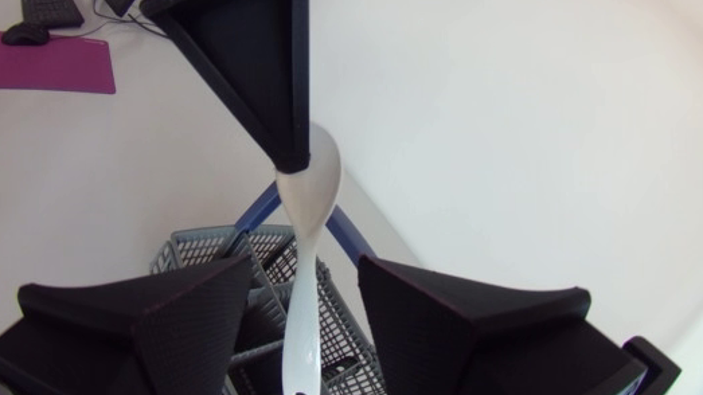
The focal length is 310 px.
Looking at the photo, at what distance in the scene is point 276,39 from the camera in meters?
0.082

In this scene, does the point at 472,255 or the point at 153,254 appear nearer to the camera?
the point at 153,254

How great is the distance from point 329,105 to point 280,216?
455 millimetres

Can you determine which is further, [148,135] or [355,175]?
[355,175]

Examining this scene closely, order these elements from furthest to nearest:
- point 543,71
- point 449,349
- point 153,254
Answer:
point 543,71 > point 153,254 > point 449,349

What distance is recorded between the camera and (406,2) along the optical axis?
2.287ft

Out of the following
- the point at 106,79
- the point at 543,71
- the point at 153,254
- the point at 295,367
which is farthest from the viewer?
the point at 543,71

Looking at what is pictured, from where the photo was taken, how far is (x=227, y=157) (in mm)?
525

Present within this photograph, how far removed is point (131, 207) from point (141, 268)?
3.50 inches

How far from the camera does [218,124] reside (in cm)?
57.6

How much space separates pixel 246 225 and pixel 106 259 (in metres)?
0.177

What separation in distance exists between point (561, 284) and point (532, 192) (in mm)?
226

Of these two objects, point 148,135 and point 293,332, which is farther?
point 148,135

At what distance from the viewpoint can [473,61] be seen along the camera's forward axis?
0.637 m

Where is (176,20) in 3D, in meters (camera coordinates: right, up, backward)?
(-0.048, 0.050, -0.065)

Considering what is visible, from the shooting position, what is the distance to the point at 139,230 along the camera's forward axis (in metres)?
0.304

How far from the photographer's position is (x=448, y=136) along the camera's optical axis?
0.692 meters

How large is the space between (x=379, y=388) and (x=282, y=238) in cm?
18.9

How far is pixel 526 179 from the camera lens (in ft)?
1.988

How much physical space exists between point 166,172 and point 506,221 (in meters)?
0.681

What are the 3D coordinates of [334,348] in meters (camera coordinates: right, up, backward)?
(-0.014, -0.156, -0.289)

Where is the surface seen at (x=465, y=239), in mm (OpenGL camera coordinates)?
(273, -101, -688)

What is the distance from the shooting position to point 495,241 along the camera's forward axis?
0.652 metres
